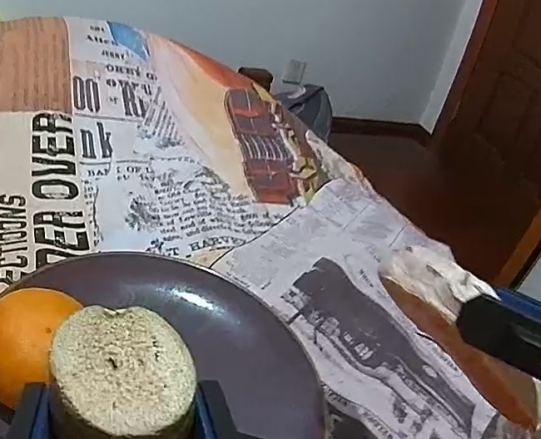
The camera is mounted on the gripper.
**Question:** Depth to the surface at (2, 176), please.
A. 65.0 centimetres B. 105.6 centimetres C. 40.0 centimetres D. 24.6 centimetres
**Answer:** C.

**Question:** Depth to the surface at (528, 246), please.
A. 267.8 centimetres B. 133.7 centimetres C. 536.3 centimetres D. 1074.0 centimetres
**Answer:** B.

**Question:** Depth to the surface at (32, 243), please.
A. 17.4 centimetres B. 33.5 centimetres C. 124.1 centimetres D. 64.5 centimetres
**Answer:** B.

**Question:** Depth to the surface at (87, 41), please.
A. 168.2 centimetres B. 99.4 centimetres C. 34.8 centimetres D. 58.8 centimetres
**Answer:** D.

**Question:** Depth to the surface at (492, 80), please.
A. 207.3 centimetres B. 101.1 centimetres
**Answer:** A.

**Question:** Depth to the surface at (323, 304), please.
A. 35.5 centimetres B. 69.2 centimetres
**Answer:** A.

